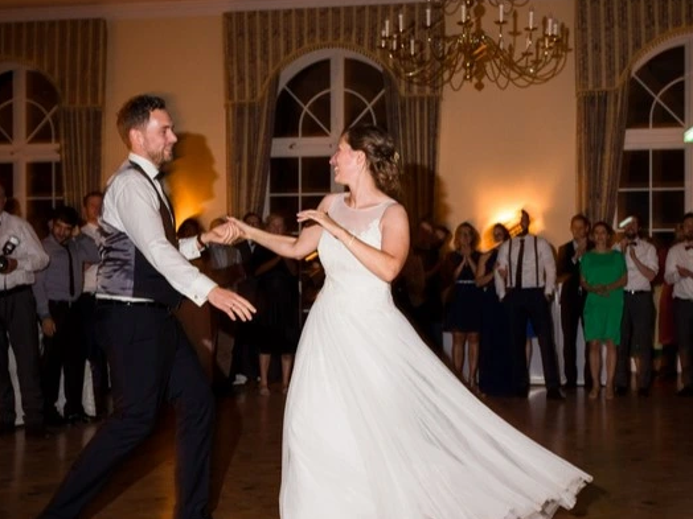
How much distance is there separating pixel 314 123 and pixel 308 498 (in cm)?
879

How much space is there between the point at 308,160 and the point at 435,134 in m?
1.53

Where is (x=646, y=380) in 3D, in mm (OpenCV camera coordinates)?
(2616, 1063, 10241)

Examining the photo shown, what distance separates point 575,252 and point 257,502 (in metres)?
6.13

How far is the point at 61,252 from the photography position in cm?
826

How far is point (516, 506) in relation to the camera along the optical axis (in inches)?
170

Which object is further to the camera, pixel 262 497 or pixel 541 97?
pixel 541 97

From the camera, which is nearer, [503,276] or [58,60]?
[503,276]

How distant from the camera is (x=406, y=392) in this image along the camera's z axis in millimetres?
4255

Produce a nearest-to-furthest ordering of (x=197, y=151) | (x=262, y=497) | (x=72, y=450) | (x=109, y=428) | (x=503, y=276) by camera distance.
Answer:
(x=109, y=428) < (x=262, y=497) < (x=72, y=450) < (x=503, y=276) < (x=197, y=151)

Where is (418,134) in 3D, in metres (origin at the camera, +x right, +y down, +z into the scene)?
(0.72, -1.26, 11.78)

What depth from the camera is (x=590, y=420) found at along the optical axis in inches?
330

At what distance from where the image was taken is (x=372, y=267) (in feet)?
13.9

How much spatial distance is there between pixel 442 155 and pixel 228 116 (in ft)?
7.47

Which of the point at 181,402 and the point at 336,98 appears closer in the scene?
the point at 181,402

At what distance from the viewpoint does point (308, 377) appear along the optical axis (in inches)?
167

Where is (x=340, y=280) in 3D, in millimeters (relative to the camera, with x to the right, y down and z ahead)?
(-22, 79, 4370)

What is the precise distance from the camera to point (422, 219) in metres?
11.3

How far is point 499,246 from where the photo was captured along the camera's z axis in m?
10.6

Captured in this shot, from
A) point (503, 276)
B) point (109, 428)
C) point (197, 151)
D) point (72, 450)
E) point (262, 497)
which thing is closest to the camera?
point (109, 428)

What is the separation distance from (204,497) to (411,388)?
954mm

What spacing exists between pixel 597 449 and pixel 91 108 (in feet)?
24.5

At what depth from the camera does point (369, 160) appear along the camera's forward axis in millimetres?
4412
